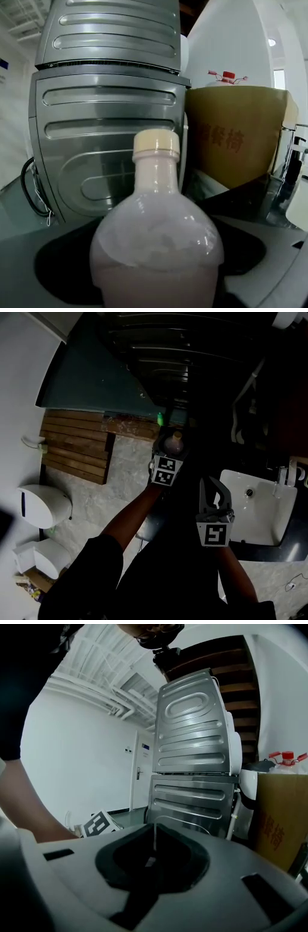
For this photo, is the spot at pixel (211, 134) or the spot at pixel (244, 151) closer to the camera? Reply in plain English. The spot at pixel (244, 151) is nearer.
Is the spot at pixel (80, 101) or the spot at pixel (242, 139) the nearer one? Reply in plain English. The spot at pixel (80, 101), it seems.
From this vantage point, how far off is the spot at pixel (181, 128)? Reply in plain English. Looks like 410 mm.
